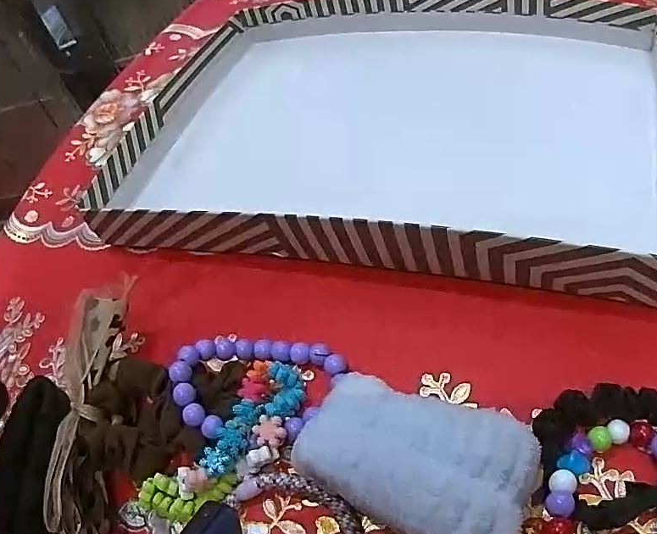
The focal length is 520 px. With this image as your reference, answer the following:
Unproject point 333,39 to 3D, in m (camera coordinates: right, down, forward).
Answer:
(-0.004, -0.184, 0.395)

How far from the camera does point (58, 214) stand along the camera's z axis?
1.254ft

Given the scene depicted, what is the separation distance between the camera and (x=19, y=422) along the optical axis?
0.211 m

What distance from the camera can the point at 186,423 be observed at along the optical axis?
20.2cm

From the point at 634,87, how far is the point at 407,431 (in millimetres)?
263

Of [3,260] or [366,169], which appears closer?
[366,169]

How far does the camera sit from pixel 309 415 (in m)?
0.205

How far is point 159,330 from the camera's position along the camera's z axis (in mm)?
269

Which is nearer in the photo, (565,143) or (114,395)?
(114,395)

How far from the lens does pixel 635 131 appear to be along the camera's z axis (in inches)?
9.97

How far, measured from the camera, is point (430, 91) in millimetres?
318

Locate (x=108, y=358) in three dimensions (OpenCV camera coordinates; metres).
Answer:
(-0.109, 0.039, 0.237)

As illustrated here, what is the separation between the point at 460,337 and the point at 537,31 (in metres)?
0.250

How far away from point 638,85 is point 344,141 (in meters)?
0.189

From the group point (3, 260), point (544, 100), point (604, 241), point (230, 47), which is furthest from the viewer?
point (230, 47)

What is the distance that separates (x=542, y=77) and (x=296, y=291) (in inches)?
8.09

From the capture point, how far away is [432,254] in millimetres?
218
